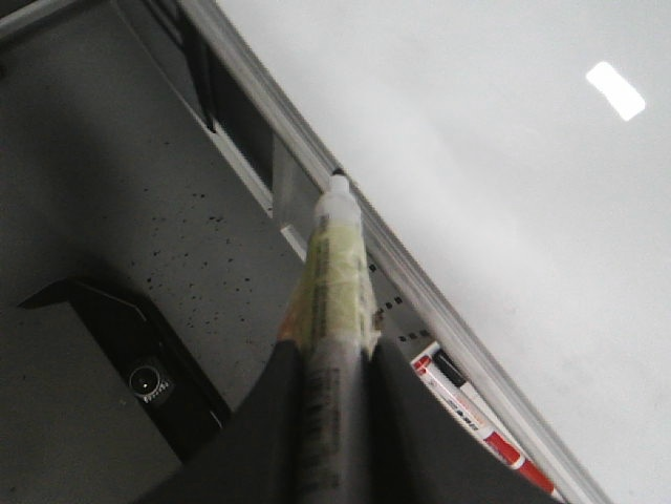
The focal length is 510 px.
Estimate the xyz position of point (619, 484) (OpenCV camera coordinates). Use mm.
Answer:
(136, 118, 252)

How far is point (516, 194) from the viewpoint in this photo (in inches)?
9.41

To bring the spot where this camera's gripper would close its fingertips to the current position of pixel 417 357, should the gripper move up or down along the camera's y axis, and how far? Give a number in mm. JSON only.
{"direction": "down", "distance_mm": 63}

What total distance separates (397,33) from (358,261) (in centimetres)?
15.5

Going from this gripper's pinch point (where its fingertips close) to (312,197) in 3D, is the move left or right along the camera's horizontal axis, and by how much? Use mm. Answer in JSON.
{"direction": "left", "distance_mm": 28}

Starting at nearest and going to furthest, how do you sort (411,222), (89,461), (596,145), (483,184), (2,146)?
(596,145) < (483,184) < (411,222) < (89,461) < (2,146)

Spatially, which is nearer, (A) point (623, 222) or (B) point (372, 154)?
(A) point (623, 222)

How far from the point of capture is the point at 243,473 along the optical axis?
67mm

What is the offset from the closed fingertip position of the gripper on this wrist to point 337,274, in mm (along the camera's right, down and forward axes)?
(-1, -23, 10)

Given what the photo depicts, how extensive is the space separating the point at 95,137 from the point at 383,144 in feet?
3.533

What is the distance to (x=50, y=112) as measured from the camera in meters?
1.165

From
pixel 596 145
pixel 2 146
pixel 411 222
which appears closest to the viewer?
pixel 596 145

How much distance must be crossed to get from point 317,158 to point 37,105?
113.3 centimetres

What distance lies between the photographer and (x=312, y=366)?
0.106 metres

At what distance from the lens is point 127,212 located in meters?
1.128

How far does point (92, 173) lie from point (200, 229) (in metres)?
0.267

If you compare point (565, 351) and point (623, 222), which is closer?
point (623, 222)

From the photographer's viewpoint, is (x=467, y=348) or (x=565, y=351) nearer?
(x=565, y=351)

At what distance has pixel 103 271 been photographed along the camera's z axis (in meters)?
1.089

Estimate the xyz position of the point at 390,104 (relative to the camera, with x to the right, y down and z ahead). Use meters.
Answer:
(0.026, -0.069, 0.258)

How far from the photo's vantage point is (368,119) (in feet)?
0.876

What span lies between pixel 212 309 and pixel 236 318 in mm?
55

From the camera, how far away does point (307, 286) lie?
0.129 meters

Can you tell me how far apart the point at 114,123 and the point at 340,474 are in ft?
4.067

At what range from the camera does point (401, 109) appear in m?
0.256

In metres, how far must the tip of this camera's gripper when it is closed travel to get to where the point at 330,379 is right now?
0.016

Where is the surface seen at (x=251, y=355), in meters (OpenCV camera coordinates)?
(-0.186, 0.240, 1.081)
